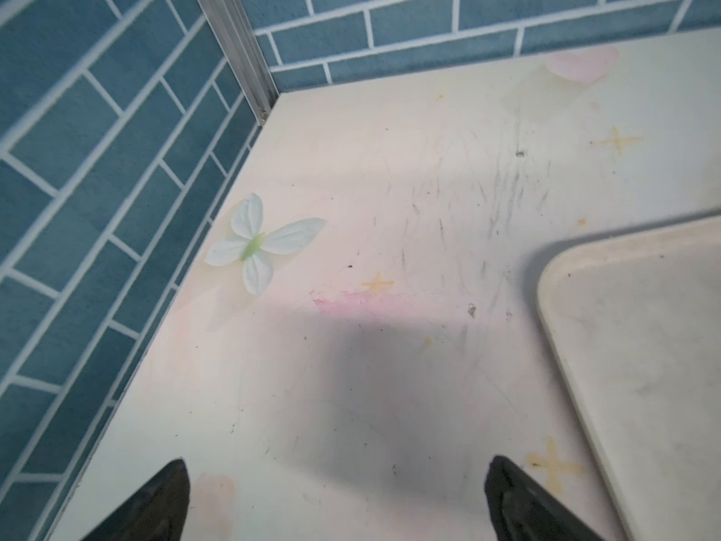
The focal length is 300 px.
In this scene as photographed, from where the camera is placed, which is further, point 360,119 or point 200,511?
point 360,119

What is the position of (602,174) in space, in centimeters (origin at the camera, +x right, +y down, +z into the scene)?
(17.0, -6.3, 23.4)

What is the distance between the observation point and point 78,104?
24.1 centimetres

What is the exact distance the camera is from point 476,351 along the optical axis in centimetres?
18.8

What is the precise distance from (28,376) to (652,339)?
0.426m

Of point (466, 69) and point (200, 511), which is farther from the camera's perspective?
point (466, 69)

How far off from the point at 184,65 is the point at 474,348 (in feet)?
1.300

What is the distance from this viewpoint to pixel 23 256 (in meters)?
0.213

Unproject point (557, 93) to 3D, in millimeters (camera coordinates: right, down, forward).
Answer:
(166, -140, 281)

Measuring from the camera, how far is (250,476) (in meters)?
0.177

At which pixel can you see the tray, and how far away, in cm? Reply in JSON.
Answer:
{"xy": [663, 352], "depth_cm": 16.7}

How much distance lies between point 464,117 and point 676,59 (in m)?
0.158

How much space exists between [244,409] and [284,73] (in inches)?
16.10

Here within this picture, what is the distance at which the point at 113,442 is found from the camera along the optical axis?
0.689ft

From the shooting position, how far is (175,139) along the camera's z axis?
1.075 feet

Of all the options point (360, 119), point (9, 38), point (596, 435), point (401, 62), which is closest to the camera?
point (596, 435)

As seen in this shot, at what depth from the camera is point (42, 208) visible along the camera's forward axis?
8.74 inches

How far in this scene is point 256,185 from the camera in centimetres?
32.5
